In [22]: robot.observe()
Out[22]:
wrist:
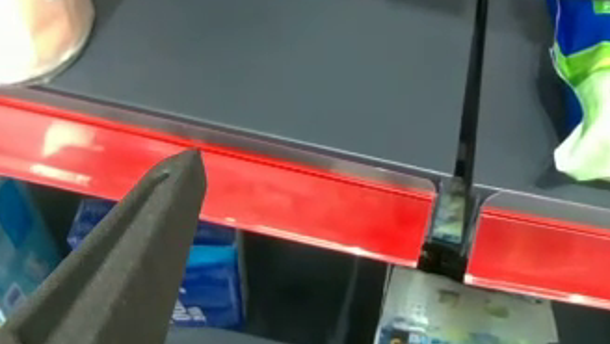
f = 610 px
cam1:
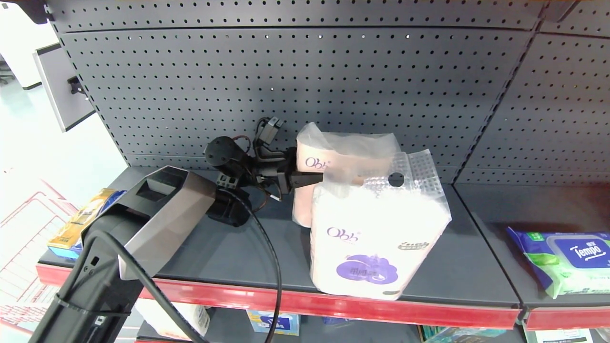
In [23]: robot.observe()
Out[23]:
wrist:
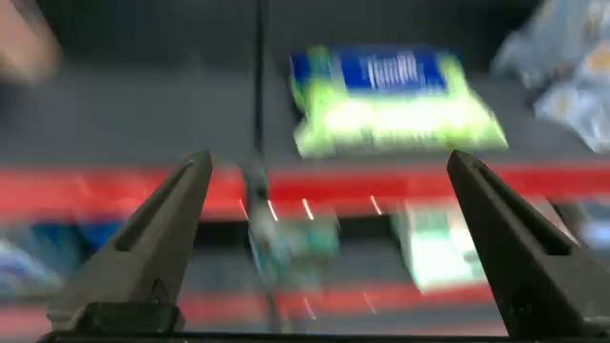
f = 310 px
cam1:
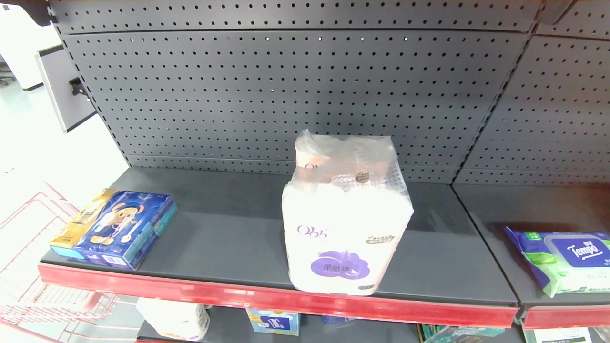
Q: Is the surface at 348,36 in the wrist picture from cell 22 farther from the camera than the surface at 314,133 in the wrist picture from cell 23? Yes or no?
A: Yes
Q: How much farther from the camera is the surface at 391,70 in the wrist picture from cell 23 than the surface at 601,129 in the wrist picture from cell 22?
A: 1.9 inches
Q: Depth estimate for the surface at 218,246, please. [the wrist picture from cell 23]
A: 25.6 inches
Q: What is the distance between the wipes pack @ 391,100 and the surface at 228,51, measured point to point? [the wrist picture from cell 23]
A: 8.4 inches
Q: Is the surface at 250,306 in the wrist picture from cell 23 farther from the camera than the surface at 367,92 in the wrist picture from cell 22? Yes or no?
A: Yes
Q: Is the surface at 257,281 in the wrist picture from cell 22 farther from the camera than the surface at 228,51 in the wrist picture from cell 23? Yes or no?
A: Yes
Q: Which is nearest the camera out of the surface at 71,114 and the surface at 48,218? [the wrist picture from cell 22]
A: The surface at 71,114
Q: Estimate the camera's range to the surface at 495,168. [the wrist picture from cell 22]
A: 11.2 inches
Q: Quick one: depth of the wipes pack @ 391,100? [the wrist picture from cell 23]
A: 11.0 inches
